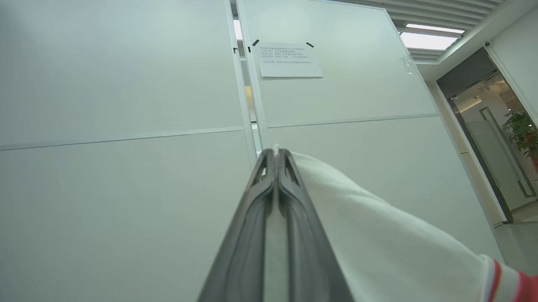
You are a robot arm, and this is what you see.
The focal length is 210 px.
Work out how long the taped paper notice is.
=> 249 mm
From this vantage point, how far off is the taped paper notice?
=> 790 mm
